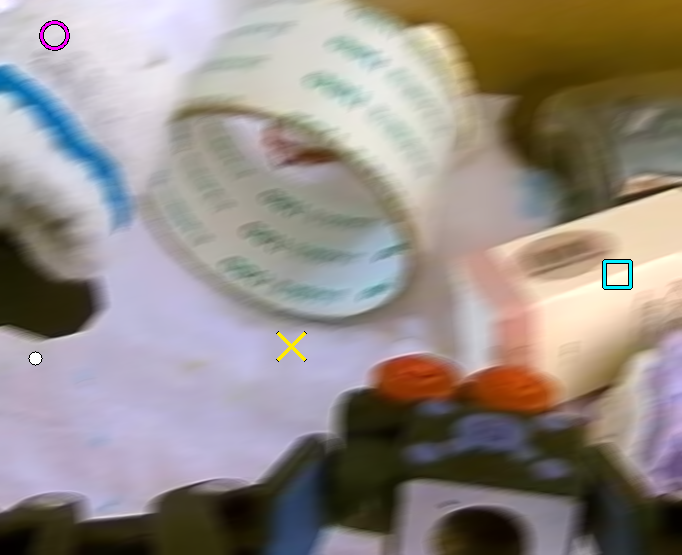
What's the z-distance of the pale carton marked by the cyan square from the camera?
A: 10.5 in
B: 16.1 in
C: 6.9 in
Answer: C
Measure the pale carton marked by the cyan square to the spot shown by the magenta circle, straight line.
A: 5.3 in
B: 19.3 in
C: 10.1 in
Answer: A
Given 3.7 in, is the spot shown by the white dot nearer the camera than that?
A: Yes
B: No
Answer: B
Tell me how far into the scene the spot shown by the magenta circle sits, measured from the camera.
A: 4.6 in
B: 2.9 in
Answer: A
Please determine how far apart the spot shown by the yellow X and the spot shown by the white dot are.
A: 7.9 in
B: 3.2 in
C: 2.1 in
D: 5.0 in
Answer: B
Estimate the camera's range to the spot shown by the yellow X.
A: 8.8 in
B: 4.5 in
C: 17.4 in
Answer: A
